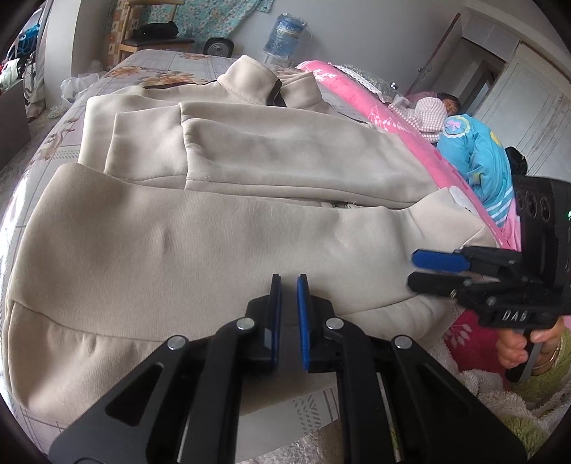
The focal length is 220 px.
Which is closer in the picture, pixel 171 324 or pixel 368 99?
pixel 171 324

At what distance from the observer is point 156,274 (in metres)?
0.10

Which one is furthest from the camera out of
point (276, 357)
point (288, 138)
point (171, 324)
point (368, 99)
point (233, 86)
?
point (368, 99)

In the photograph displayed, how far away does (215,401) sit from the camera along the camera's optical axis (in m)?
0.04

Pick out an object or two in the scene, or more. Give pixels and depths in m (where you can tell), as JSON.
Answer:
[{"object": "water jug", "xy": [289, 28]}, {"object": "bed", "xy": [171, 63], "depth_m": 0.341}, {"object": "large beige jacket", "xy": [214, 242], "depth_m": 0.121}, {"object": "person", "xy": [466, 148], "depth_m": 0.499}]

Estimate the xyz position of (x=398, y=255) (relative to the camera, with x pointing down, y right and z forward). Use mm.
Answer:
(21, 99, 177)

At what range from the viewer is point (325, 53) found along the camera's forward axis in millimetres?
1616

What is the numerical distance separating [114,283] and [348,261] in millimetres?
147

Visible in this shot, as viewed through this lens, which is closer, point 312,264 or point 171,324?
point 171,324

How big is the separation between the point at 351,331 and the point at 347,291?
67 mm

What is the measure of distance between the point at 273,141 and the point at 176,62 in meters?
0.40

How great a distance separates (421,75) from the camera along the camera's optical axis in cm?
162.9

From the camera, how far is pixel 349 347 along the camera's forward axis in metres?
0.07

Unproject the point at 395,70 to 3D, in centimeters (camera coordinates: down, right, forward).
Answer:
(-187.6, 127.9, 184.8)

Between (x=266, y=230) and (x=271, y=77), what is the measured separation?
257mm

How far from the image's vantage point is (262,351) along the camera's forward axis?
69 millimetres

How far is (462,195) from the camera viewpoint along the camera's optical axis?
348mm

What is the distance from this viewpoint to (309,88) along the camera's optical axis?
12.15 inches
